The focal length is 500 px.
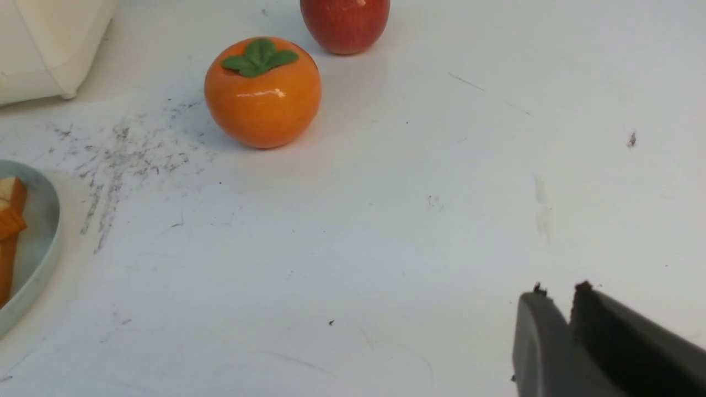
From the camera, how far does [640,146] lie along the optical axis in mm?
349

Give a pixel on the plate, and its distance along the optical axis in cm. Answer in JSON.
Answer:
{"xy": [33, 259], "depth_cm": 29.9}

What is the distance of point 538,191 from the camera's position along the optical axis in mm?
322

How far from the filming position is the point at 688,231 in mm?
289

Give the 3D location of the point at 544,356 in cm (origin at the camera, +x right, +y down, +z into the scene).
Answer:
(3.1, 2.5, 8.5)

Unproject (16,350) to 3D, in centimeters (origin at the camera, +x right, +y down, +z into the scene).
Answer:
(-18.0, 7.4, 26.0)

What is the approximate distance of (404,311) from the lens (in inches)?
10.30

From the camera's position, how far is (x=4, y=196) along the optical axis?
316 millimetres

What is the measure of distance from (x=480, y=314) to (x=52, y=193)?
276mm

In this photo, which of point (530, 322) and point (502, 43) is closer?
point (530, 322)

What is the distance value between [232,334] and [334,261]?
0.069m

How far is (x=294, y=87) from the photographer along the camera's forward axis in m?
0.341

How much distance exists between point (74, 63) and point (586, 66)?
1.413 feet

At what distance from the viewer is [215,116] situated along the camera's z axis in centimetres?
35.0

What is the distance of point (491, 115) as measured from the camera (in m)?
0.389

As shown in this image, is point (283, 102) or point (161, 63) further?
point (161, 63)

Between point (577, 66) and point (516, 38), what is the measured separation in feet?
0.231

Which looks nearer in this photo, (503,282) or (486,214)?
(503,282)
